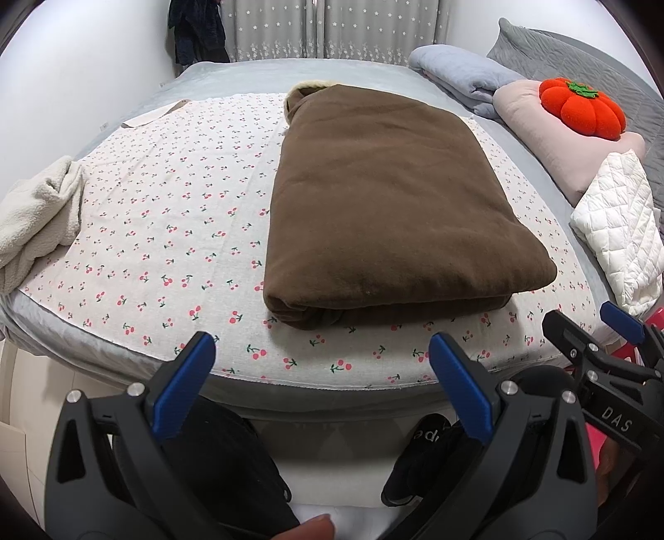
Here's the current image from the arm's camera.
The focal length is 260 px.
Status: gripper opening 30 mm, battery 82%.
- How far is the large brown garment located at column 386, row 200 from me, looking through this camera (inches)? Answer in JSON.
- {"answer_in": 8.3}
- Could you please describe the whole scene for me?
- A folded brown fabric item lies on a bed, on top of a white sheet with a small red fruit print. Pillows and a red-orange plush sit on the right, with a fluffy cream fabric on the left and grey patterned curtains at the back. Black gripper arms with blue pads reach in from the bottom and right.
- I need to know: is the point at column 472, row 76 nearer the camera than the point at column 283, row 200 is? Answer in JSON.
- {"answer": false}
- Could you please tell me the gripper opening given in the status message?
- It is 30 mm.
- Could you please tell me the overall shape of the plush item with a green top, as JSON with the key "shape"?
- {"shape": "round"}
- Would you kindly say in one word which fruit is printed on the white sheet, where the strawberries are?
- Cherries
